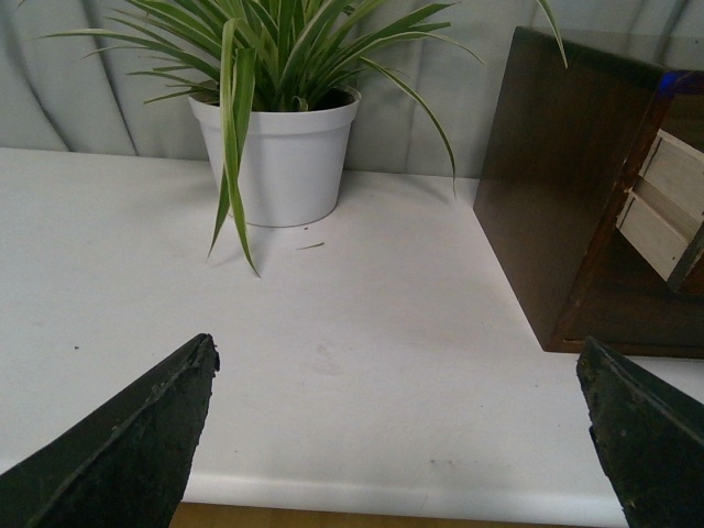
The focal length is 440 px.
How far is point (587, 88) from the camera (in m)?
0.309
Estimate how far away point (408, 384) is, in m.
0.318
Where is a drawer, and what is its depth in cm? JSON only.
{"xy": [661, 220], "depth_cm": 24.8}
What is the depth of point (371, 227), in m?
0.515
